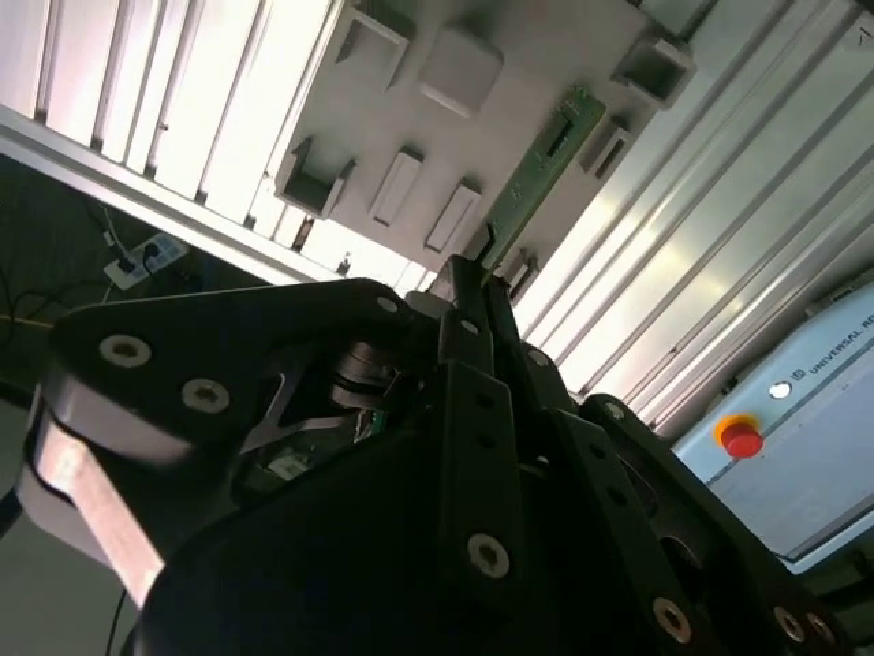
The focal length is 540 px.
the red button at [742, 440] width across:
2.7 cm
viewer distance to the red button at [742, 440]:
43.2 cm
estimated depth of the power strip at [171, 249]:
133.9 cm
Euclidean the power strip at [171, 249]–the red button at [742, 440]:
131.1 cm
